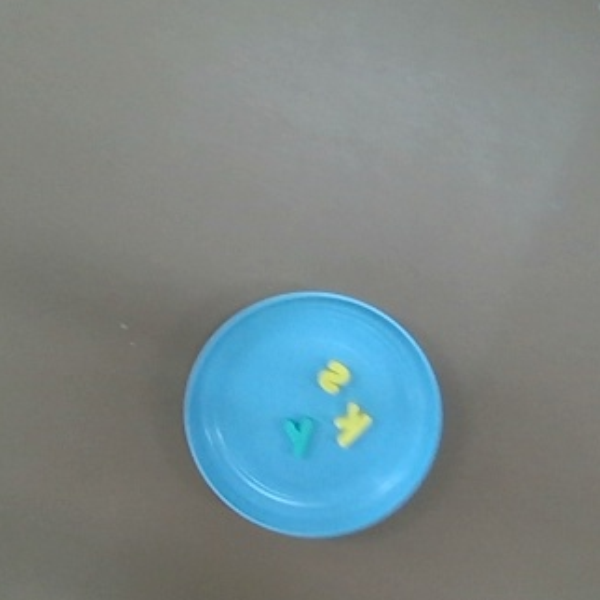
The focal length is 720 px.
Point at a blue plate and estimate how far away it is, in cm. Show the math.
Pixel: (304, 476)
Endpoints: (185, 414), (440, 414)
Apparent size = 440 − 185 = 255 px
True size ≈ 19.8 cm
Distance from the camera = focal length × true size ÷ apparent size = 720 × 19.8 ÷ 255 = 55.9 cm
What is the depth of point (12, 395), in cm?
58.8
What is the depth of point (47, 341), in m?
0.58
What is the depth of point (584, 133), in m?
0.54
